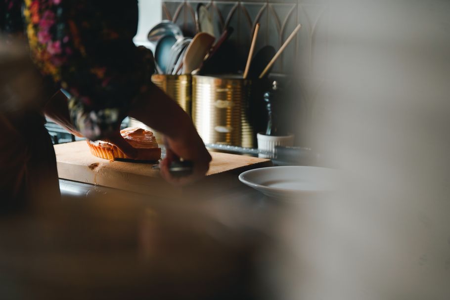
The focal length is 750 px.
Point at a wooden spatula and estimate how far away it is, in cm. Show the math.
Location: (197, 51)
Edge pixels: (184, 73), (208, 33)
Size in the image = √((208 − 184)² + (73 − 33)²) = 47 px
Actual size ≈ 12.3 cm
Depth = focal length × actual size ÷ size in the image = 750 × 12.3 ÷ 47 = 196.3 cm
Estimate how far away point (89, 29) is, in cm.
107.7
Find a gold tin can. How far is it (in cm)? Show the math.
Location: (222, 109)
Edge pixels: (208, 76), (237, 145)
Size in the image = √((237 − 208)² + (145 − 76)²) = 75 px
Actual size ≈ 19.3 cm
Depth = focal length × actual size ÷ size in the image = 750 × 19.3 ÷ 75 = 193.0 cm
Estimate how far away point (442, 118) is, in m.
1.277
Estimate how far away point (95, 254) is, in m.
1.185
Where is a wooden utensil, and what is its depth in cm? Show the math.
Location: (251, 50)
Edge pixels: (244, 78), (258, 22)
Size in the image = √((258 − 244)² + (78 − 22)²) = 58 px
Actual size ≈ 15.0 cm
Depth = focal length × actual size ÷ size in the image = 750 × 15.0 ÷ 58 = 194.0 cm
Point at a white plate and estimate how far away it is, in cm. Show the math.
Location: (290, 180)
Edge pixels: (239, 178), (336, 180)
Size in the image = √((336 − 239)² + (180 − 178)²) = 97 px
Actual size ≈ 20.3 cm
Depth = focal length × actual size ÷ size in the image = 750 × 20.3 ÷ 97 = 157.0 cm
